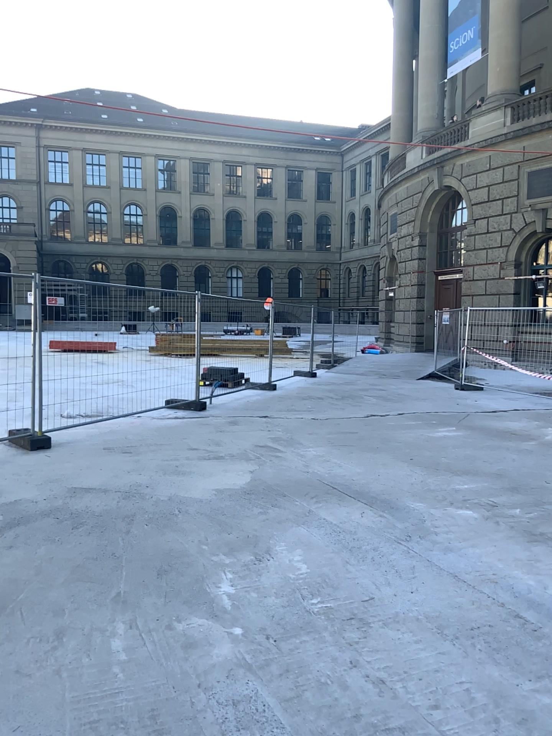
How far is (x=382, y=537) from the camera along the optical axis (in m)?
4.37

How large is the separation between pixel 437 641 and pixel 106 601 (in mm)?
1737

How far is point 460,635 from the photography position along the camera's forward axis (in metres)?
3.06

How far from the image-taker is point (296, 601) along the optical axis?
11.1 ft

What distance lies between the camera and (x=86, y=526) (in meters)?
4.36

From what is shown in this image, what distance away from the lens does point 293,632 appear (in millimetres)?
3047

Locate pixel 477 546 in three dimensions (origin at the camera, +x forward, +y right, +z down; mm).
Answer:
(4250, 1407, 1295)

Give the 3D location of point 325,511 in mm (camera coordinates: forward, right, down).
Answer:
(4887, 400, 1213)

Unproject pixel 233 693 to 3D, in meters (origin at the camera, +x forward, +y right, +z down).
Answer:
(2.55, -0.17, 1.39)

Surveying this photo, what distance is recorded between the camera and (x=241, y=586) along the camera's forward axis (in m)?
3.54

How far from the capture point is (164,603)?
3301mm

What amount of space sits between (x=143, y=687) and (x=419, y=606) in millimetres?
1555

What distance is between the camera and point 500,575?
12.4 feet

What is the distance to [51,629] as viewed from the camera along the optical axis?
300 centimetres
